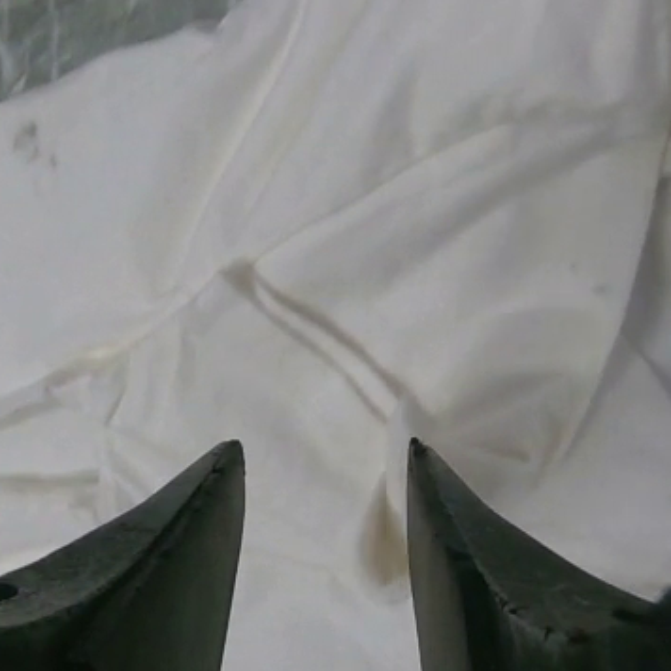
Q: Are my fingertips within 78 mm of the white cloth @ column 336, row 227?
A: No.
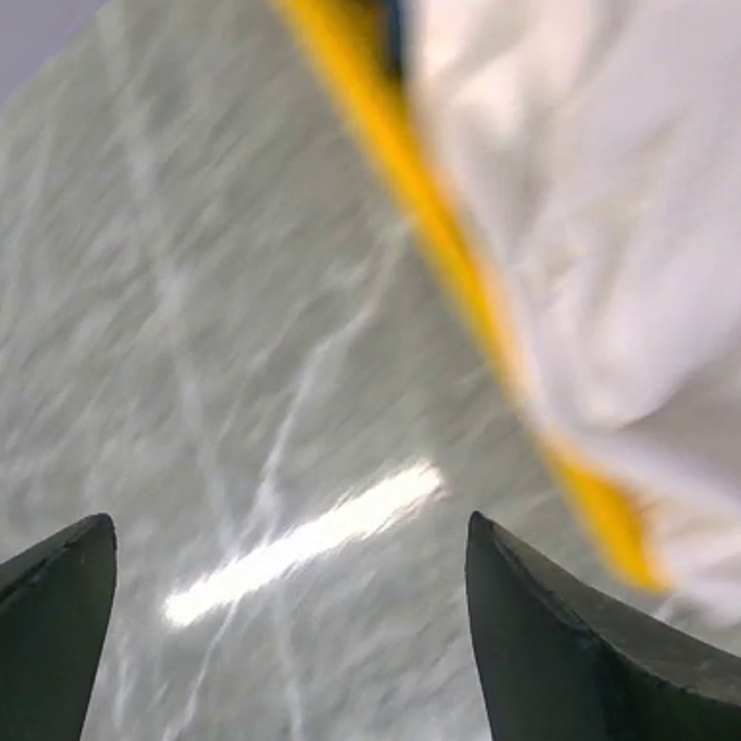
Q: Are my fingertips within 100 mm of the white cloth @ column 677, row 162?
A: No.
